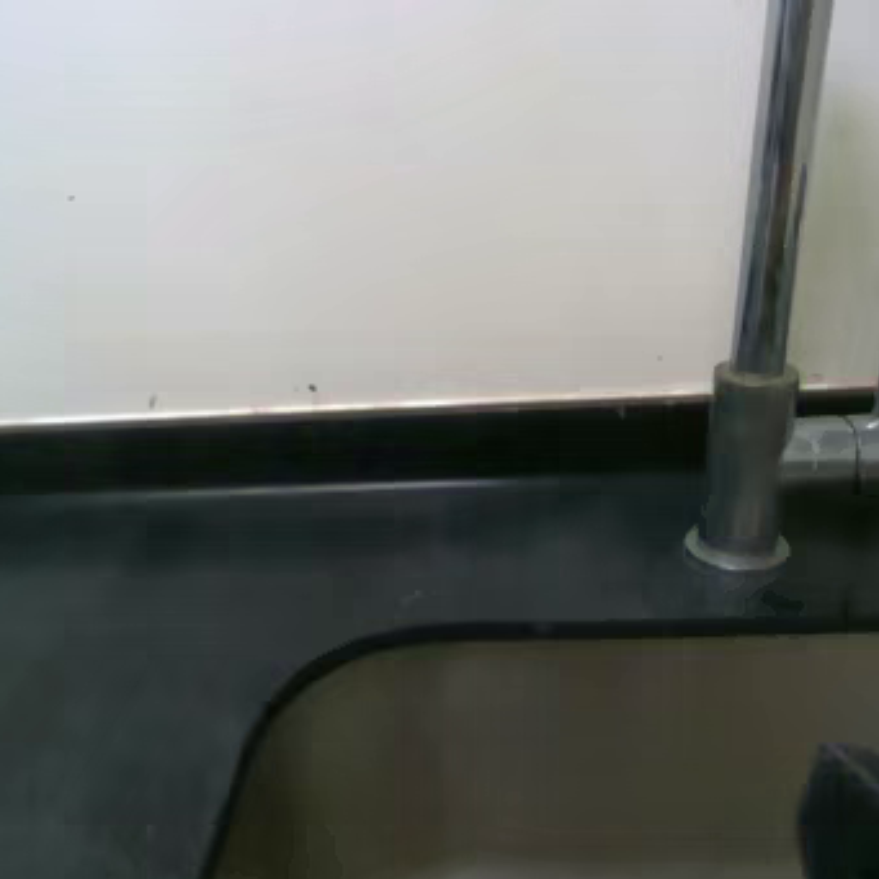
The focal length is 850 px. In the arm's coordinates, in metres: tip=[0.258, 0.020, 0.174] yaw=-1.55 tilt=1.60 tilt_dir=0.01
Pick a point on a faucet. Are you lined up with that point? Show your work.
Faucet: at (769, 447)
Going straight down, the gripper lands: below the picture
Error right in the picture ~ 0.161 m
Error up in the picture ~ 0.290 m
Picture right, in the arm's axes = (cos(yaw), sin(yaw)) = (cos(-1.55), sin(-1.55)) = (0.021, -1.000)
Picture up, in the arm's axes = (-sin(yaw), cos(yaw)) = (1.000, 0.021)
Move = error right * picture right + error up * picture up = 0.161 * (0.021, -1.000) + 0.290 * (1.000, 0.021) = (0.293, -0.155) m
New position = tip + move = (0.258, 0.020) + (0.293, -0.155) = (0.551, -0.135) m
Distance to move = sqrt(0.293**2 + (-0.155)**2) = 0.331 m
Lined up (within 0.02 m)? 0.331 >= 0.02, so no
